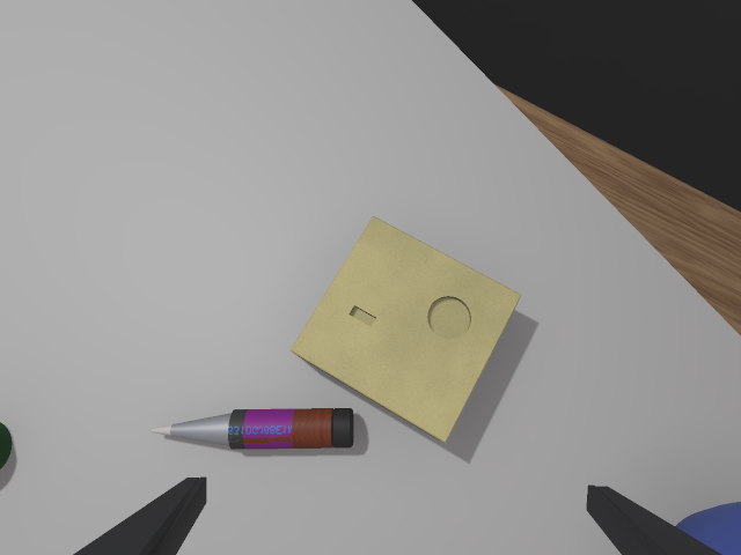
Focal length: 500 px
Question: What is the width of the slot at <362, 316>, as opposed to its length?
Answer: 0.5 centimetres.

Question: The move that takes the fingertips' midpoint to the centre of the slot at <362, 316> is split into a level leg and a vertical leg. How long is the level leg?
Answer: 6.3 centimetres.

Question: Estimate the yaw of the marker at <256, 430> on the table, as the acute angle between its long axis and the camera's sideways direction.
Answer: 1°.

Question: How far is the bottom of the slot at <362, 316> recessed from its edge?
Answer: 0.3 centimetres.

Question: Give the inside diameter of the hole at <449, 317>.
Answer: 2.0 centimetres.

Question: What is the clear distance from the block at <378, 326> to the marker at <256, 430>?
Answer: 0.8 centimetres.

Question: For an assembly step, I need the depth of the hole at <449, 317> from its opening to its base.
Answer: 0.3 centimetres.

